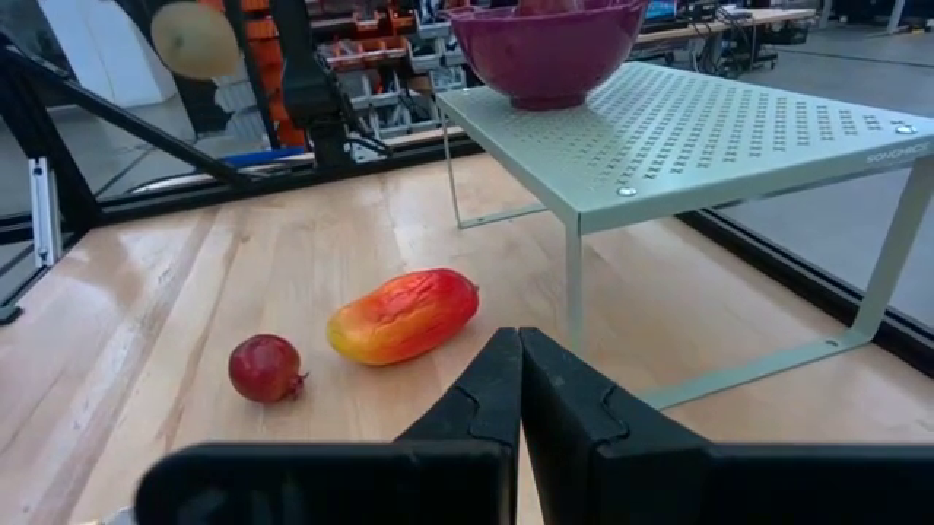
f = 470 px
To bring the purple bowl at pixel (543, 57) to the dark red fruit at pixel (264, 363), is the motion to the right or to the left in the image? left
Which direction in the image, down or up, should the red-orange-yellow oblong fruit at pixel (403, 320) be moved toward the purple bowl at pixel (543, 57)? up
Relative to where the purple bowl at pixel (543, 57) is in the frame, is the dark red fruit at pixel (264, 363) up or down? down
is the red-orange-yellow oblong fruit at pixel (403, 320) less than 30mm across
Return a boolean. false
